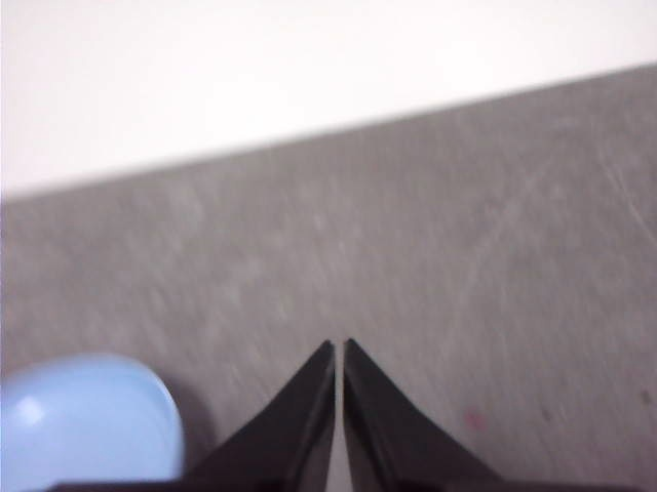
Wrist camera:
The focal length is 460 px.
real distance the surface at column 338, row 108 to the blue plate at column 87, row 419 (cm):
50.5
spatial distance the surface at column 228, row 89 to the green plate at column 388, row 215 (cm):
not in view
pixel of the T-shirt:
T-shirt not visible
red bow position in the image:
not in frame
